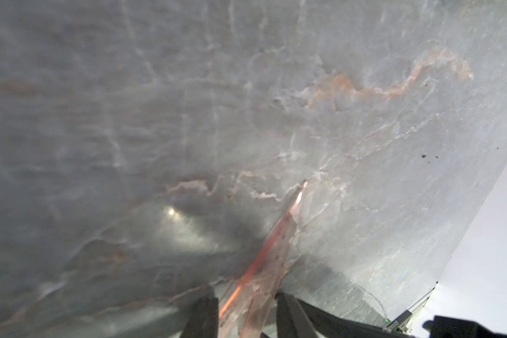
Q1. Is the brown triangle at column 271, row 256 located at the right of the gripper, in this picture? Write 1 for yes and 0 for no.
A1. 1

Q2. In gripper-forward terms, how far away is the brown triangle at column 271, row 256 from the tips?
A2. 0.019 meters

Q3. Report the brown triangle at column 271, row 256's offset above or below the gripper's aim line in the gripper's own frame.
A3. Up by 0.008 meters

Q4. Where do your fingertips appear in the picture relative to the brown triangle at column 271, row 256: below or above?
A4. Below

